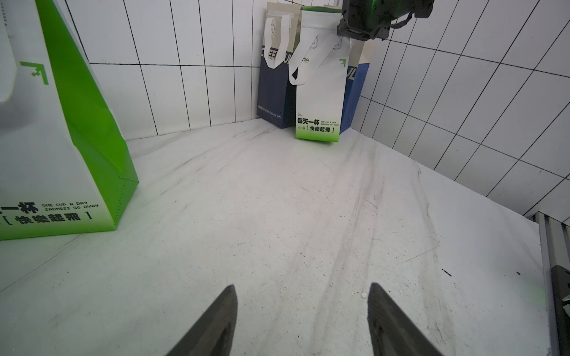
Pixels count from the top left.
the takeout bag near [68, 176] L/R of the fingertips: left
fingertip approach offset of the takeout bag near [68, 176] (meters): 0.131
